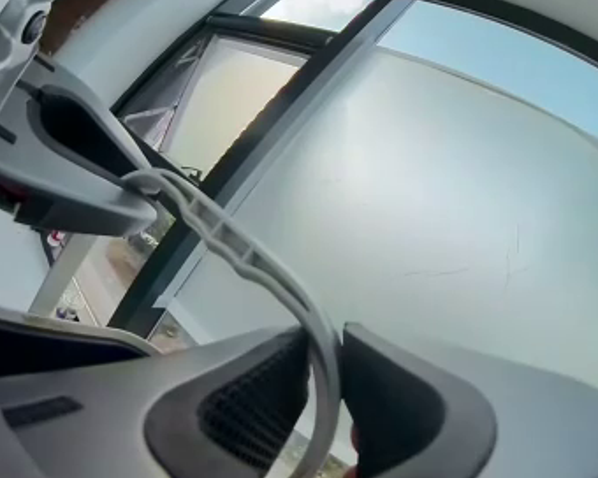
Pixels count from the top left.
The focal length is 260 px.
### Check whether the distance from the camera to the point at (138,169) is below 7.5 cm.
Nope

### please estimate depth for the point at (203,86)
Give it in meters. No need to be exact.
1.29 m

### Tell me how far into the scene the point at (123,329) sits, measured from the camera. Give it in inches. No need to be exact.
30 in

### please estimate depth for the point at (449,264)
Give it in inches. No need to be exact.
25 in

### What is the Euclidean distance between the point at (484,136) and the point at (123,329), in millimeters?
1298 mm

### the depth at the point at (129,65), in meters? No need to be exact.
1.06 m

